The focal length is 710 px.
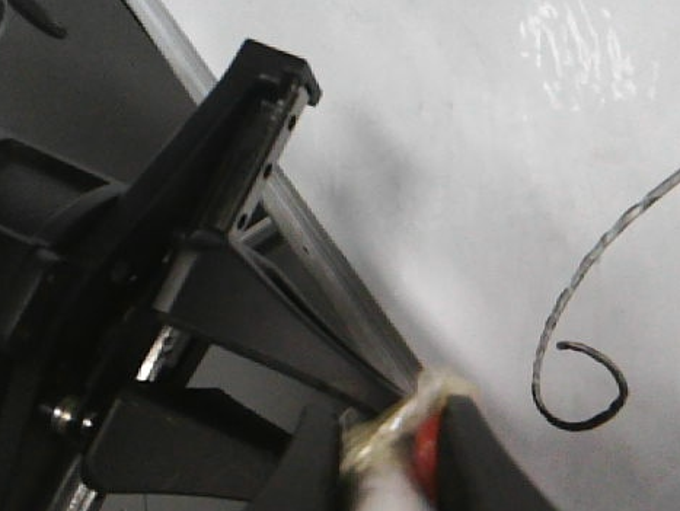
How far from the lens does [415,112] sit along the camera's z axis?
263mm

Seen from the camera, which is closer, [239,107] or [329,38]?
[239,107]

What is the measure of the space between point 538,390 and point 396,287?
0.233 ft

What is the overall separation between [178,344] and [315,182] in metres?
0.151

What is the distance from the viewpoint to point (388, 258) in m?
0.277

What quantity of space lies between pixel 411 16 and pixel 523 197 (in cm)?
8.5

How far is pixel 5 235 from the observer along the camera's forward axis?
0.528 ft

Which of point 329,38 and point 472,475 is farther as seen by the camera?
point 329,38

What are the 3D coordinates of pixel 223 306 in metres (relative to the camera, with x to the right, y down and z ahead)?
(-0.026, 0.012, 0.164)

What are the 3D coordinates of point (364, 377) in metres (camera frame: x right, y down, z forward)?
(0.006, 0.027, 0.157)

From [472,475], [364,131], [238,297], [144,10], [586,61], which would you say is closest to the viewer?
[472,475]

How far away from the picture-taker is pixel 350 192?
0.965 ft

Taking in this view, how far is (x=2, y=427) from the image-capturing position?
0.162 meters

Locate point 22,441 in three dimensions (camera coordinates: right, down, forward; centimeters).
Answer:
(-6.8, 4.0, 16.0)

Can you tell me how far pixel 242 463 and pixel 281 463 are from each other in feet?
0.269

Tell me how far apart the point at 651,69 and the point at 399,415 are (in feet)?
0.430

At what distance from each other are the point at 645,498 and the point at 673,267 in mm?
66

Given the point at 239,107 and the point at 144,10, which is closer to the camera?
the point at 239,107

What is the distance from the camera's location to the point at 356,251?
0.291 metres

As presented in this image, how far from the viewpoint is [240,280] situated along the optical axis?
6.47 inches

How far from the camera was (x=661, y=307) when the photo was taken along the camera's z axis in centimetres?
19.3

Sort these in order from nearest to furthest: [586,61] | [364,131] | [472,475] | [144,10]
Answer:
1. [472,475]
2. [586,61]
3. [364,131]
4. [144,10]

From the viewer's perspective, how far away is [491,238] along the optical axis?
237 mm
